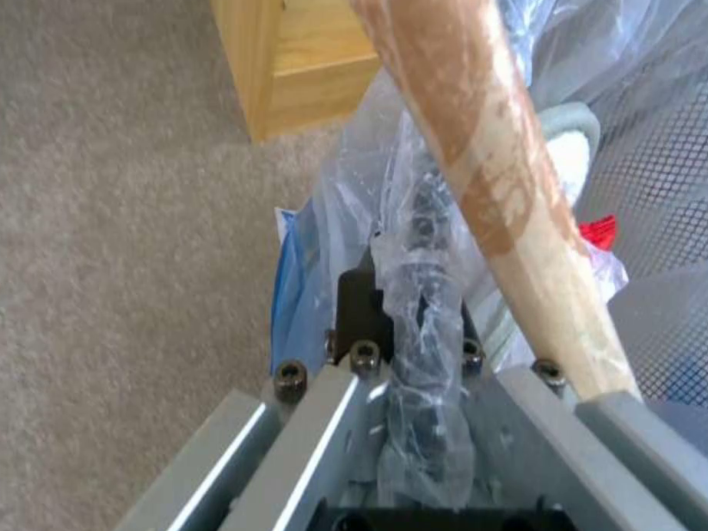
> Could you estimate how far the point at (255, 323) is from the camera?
41 cm
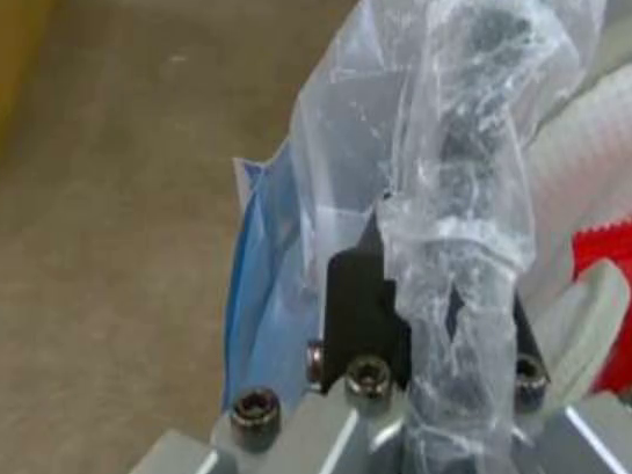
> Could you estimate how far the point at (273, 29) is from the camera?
86 cm
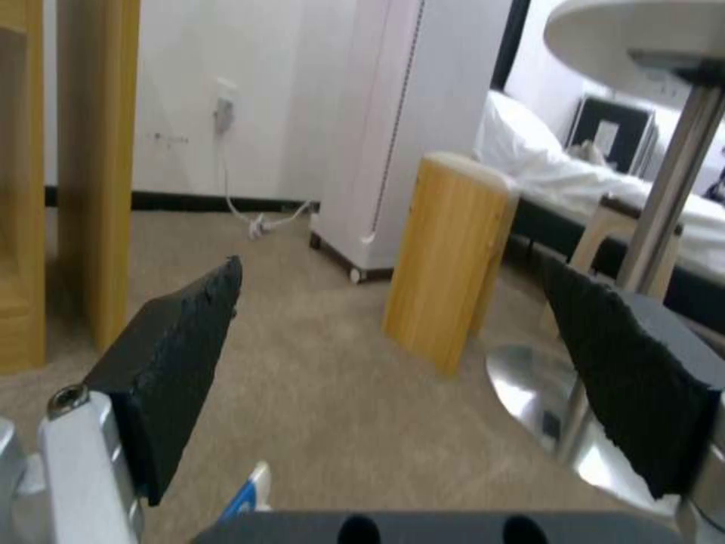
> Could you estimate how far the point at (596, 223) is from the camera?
146 cm
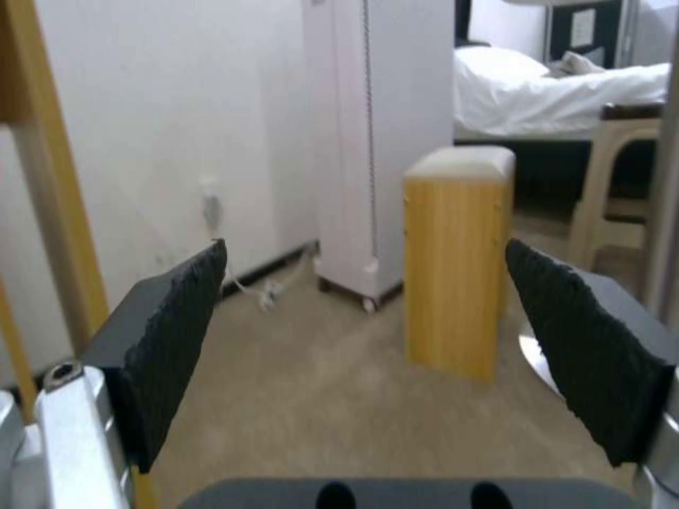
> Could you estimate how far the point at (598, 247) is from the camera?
130 cm
